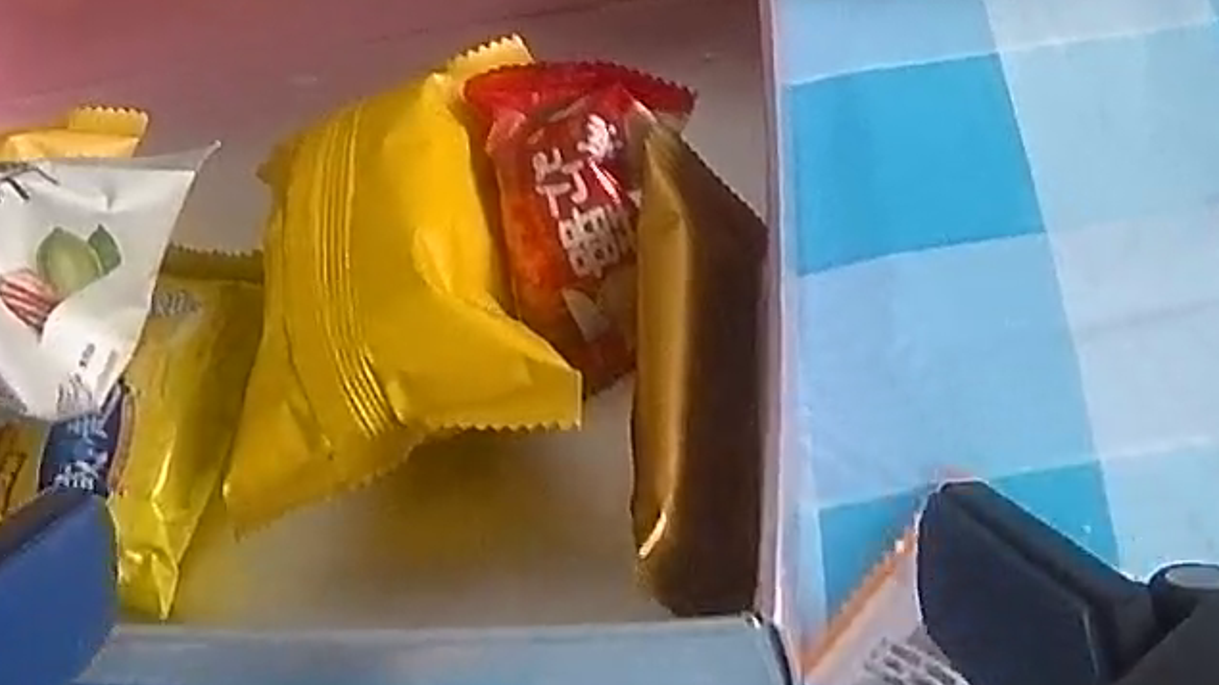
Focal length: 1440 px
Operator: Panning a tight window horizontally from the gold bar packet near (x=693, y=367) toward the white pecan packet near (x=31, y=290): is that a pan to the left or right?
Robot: left
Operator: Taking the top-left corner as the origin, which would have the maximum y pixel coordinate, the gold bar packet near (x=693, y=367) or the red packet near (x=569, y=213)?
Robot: the gold bar packet
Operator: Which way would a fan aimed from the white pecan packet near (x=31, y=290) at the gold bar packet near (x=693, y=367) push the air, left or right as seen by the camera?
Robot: right
